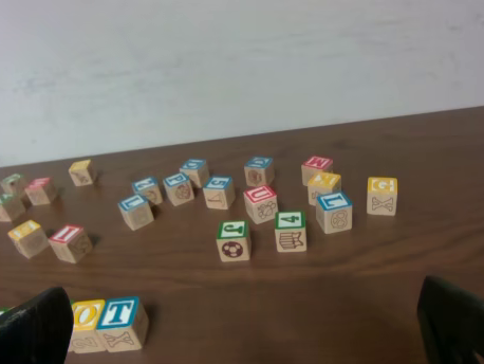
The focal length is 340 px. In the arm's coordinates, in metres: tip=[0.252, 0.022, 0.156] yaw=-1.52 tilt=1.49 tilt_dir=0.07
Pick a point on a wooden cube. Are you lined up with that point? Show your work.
Wooden cube: pixel (234, 241)
Spot straight below the gripper: below the picture
Offset right in the picture ≈ -0.026 m
Offset up in the picture ≈ 0.204 m
Picture right, in the arm's axes = (cos(yaw), sin(yaw)) = (cos(-1.52), sin(-1.52)) = (0.051, -0.999)
Picture up, in the arm's axes = (-sin(yaw), cos(yaw)) = (0.999, 0.051)
Move = offset right × picture right + offset up × picture up = -0.026 × (0.051, -0.999) + 0.204 × (0.999, 0.051) = (0.202, 0.036) m
Target = tip + move = (0.252, 0.022) + (0.202, 0.036) = (0.454, 0.058) m
Length of the move = √(0.202² + 0.036²) = 0.205 m
Lined up (within 0.02 m)? 0.205 ≥ 0.02, so no
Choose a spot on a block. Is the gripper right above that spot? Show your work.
Block: pixel (124, 321)
Spot straight below the gripper: below the picture
Offset right in the picture ≈ -0.111 m
Offset up in the picture ≈ 0.117 m
Picture right, in the arm's axes = (cos(yaw), sin(yaw)) = (cos(-1.52), sin(-1.52)) = (0.051, -0.999)
Picture up, in the arm's axes = (-sin(yaw), cos(yaw)) = (0.999, 0.051)
Move = offset right × picture right + offset up × picture up = -0.111 × (0.051, -0.999) + 0.117 × (0.999, 0.051) = (0.111, 0.117) m
Target = tip + move = (0.252, 0.022) + (0.111, 0.117) = (0.363, 0.139) m
Length of the move = √(0.111² + 0.117²) = 0.161 m
Lined up (within 0.02 m)? 0.161 ≥ 0.02, so no
